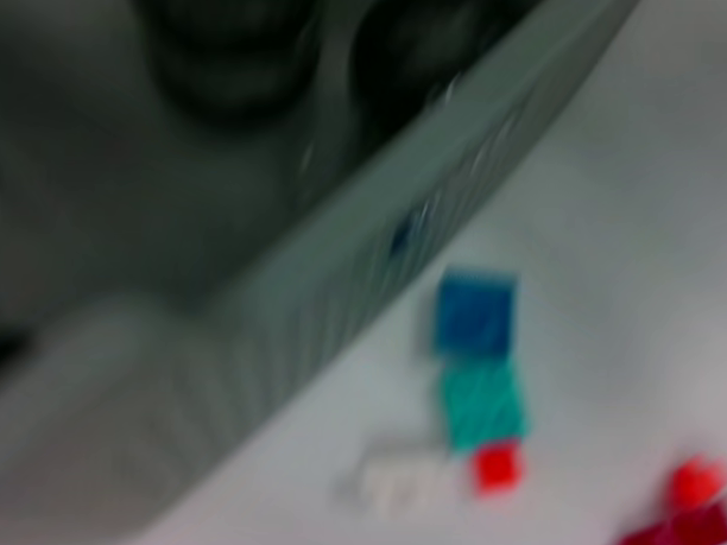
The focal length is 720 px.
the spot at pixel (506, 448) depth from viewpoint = 286 millimeters
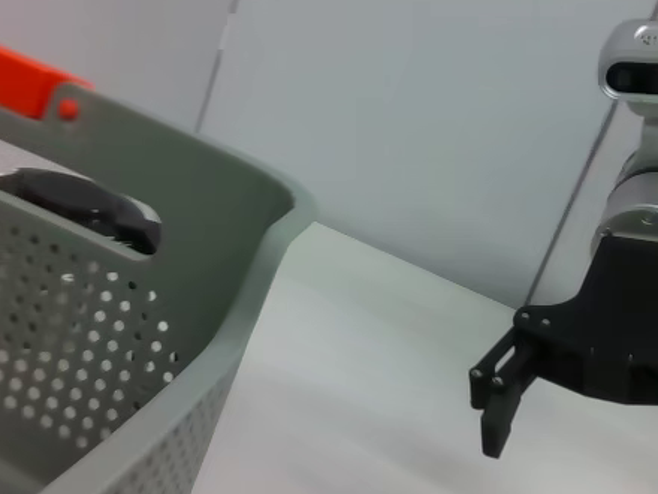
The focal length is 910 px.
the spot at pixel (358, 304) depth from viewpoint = 771 millimeters
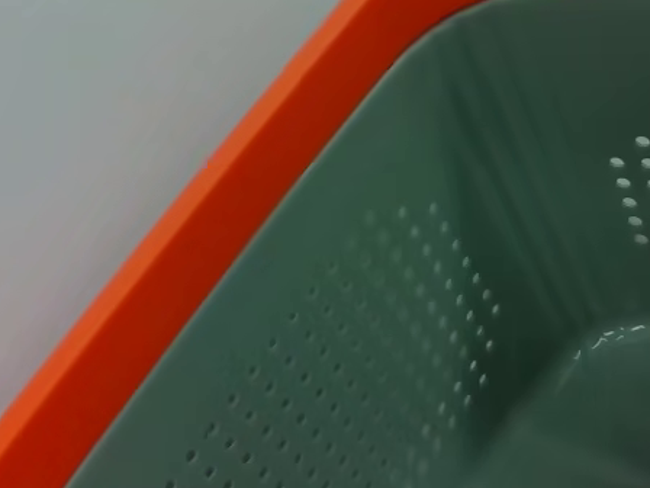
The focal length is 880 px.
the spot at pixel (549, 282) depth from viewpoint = 342 millimeters
